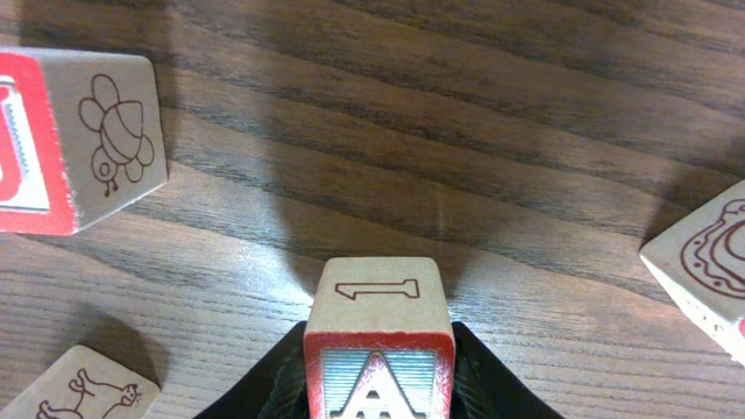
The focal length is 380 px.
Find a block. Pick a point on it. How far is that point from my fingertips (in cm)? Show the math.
Where the fingertips would meet: at (371, 344), depth ≈ 9.5 cm
Block: at (82, 134), depth ≈ 6.4 cm
Ahead = object depth − fingertip depth = 6.4 − 9.5 = -3.1 cm
Right of the fingertips ≈ -4.9 cm
Down from the fingertips ≈ -4.7 cm
Total distance = √(ahead² + right² + down²) = √((-3.1)² + (-4.9)² + (-4.7)²) = 7.5 cm
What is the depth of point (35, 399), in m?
0.096
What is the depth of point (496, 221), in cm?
9.5
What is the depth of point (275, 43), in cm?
8.1
